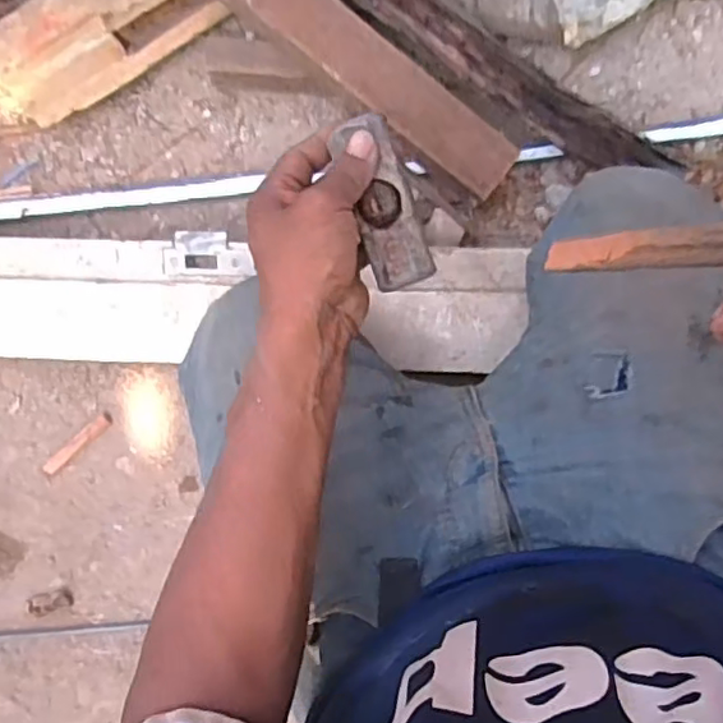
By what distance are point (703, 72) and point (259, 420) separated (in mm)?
641

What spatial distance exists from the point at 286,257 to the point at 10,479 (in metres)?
0.574

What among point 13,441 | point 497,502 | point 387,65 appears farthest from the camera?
point 13,441

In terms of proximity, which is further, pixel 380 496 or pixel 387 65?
pixel 387 65

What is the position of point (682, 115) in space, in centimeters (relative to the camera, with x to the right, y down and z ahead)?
(32.7, -24.2, 77.6)

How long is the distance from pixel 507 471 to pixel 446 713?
24.2 cm

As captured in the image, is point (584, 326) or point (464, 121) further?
point (464, 121)

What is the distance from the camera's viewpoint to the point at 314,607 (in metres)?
0.489

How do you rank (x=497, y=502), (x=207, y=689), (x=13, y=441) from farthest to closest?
1. (x=13, y=441)
2. (x=497, y=502)
3. (x=207, y=689)

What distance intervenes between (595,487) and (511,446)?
63 millimetres

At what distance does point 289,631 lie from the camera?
37.5 centimetres

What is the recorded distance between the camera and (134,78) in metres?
0.810

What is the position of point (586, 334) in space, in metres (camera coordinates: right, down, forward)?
(0.162, -0.015, 0.529)

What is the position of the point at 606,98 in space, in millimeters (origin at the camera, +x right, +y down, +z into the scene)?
(250, -259, 783)

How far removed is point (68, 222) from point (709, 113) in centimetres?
67.2

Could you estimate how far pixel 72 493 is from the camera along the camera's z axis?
0.796 meters

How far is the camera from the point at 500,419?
0.519m

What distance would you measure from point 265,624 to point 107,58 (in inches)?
24.80

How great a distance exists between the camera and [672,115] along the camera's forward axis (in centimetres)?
77.7

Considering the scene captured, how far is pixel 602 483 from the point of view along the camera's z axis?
1.583 feet

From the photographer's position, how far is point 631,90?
2.562ft

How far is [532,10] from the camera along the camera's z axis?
791 mm

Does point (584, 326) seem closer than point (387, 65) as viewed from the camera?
Yes
